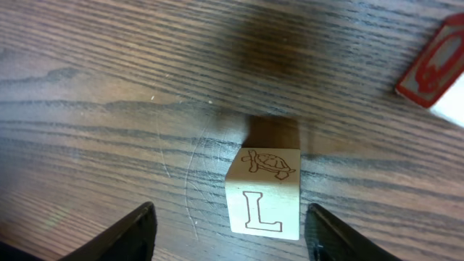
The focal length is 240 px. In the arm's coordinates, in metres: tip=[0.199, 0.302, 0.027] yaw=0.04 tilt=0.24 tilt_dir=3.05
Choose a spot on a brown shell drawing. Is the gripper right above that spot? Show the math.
Brown shell drawing: at (270, 162)
Going straight down, the gripper lands at: (232, 205)
Offset right in the picture ≈ 0.014 m
Offset up in the picture ≈ 0.014 m
Picture right, in the arm's axes = (cos(yaw), sin(yaw)) = (cos(0.04), sin(0.04)) = (0.999, 0.040)
Picture up, in the arm's axes = (-sin(yaw), cos(yaw)) = (-0.040, 0.999)
Move = offset right * picture right + offset up * picture up = 0.014 * (0.999, 0.040) + 0.014 * (-0.040, 0.999) = (0.013, 0.015) m
Target = tip + move = (0.199, 0.302) + (0.013, 0.015) = (0.212, 0.317) m
Distance to move = sqrt(0.013^2 + 0.015^2) = 0.01985 m
Lined up (within 0.02 m)? 0.01985 < 0.02, so yes
